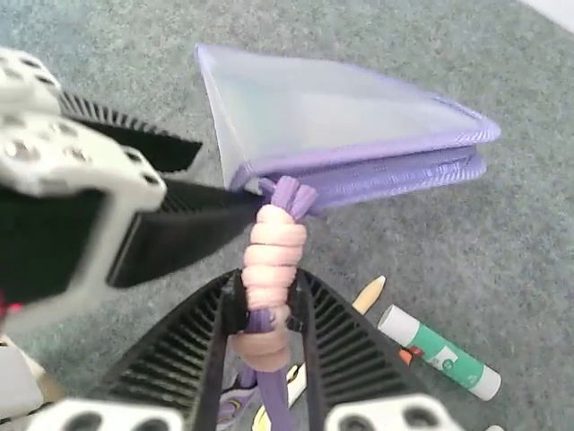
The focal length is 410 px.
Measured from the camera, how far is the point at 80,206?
0.09 m

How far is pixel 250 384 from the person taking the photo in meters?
0.13

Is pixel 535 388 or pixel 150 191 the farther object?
pixel 535 388

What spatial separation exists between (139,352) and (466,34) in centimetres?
40.5

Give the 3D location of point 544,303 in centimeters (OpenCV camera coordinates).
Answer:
(19.0, 6.7, 29.6)

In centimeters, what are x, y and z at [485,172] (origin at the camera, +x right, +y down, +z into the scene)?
(16.6, -3.1, 33.3)

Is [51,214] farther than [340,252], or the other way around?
[340,252]

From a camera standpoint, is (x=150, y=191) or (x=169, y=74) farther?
(x=169, y=74)

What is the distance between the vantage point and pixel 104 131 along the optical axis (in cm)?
13.7

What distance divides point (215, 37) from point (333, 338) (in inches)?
13.57

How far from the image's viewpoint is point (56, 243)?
92 mm

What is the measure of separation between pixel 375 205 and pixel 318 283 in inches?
8.36

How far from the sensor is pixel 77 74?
36.4cm

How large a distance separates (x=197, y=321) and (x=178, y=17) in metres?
0.36

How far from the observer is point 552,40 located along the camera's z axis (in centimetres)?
37.8

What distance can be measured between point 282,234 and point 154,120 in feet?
0.88

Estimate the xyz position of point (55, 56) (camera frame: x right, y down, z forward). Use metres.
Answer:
(-0.204, -0.139, 0.366)

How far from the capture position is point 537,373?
0.28m

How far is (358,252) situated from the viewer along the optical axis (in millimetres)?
306

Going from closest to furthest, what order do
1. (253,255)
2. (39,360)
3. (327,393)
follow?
(327,393) < (253,255) < (39,360)

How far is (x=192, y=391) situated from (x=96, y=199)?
0.155 ft

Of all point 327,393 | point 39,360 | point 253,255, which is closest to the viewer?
point 327,393

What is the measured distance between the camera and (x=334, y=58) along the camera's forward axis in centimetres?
37.2
